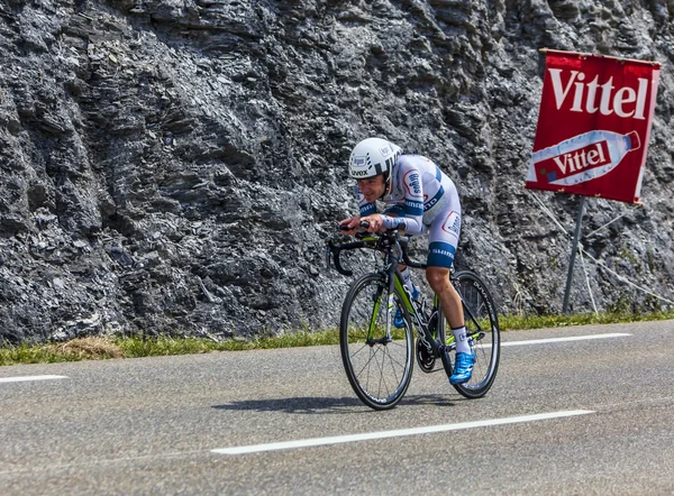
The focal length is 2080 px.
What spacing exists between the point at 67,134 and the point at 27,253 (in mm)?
2109

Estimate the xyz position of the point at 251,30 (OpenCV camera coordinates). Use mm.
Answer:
(-1131, -2861, 27344)

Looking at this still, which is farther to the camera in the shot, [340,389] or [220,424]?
[340,389]

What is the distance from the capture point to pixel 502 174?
32.8m

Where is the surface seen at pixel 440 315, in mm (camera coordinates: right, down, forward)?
(735, 481, 14687)

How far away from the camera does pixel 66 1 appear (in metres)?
24.2

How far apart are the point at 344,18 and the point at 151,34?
5.09 meters

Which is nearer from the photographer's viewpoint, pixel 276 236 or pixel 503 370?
pixel 503 370

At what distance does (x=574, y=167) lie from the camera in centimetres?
2909

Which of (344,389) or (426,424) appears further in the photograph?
(344,389)

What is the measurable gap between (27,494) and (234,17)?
1878 cm

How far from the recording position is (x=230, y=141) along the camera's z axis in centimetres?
2545

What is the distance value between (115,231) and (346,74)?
689cm

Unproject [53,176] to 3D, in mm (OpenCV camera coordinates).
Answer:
(-3079, -774, 22547)

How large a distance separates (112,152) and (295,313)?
10.0 ft

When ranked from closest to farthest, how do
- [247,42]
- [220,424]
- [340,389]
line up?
1. [220,424]
2. [340,389]
3. [247,42]

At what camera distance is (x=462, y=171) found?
31.1m

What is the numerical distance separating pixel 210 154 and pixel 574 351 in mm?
6709

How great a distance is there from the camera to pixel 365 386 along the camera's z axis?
527 inches

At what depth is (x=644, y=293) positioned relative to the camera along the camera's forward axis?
3466 centimetres

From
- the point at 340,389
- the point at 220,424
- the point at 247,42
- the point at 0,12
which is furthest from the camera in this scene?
the point at 247,42

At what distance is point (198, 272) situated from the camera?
24.1 metres

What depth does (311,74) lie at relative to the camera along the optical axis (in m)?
28.4
